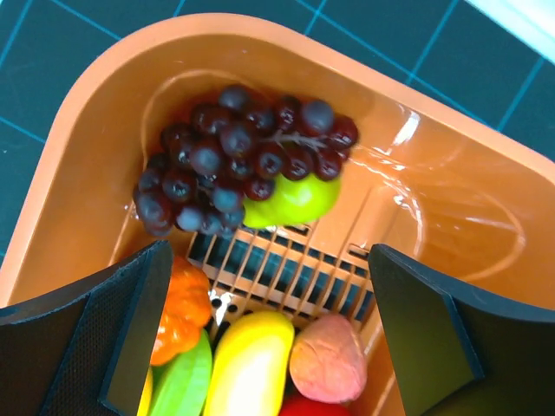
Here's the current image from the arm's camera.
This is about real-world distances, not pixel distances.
Prompt: Please give distance of the point at (x=396, y=214) from the point at (x=292, y=295). Reply in plain English.
Response: The point at (x=396, y=214) and the point at (x=292, y=295) sit about 12.1cm from each other.

Prompt: Checking: how far is the point at (x=145, y=301) from my camera right now? Reply in plain English.
Response: Looking through the camera, the point at (x=145, y=301) is about 11.8cm away.

Prompt: Can you tell if the point at (x=396, y=214) is more than 68cm away from the camera?
Response: no

Prompt: How far does the point at (x=354, y=230) lie from the point of view of this shot? Reply in plain English.
Response: The camera is separated from the point at (x=354, y=230) by 31.1cm.

